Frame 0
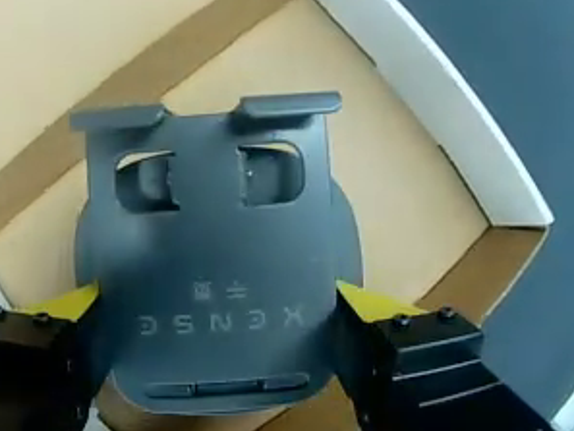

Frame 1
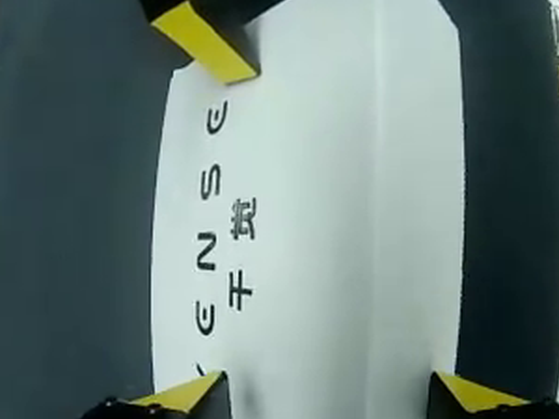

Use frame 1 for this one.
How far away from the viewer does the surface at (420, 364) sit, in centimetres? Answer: 10.5 centimetres
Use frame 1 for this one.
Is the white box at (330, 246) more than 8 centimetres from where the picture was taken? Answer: yes
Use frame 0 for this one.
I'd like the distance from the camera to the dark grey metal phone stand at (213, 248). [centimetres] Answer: 10.2 centimetres
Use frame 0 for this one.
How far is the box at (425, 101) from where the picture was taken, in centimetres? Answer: 15.5 centimetres
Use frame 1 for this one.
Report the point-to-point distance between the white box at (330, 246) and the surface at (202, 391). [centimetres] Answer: 5.3 centimetres
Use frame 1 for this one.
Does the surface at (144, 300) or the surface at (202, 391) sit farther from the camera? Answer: the surface at (144, 300)
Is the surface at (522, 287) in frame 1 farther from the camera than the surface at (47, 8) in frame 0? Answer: yes
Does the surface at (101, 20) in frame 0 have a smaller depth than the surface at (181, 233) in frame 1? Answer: yes
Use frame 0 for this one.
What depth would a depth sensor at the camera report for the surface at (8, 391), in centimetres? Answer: 6.0 centimetres
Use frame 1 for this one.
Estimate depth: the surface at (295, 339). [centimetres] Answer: 11.2 centimetres
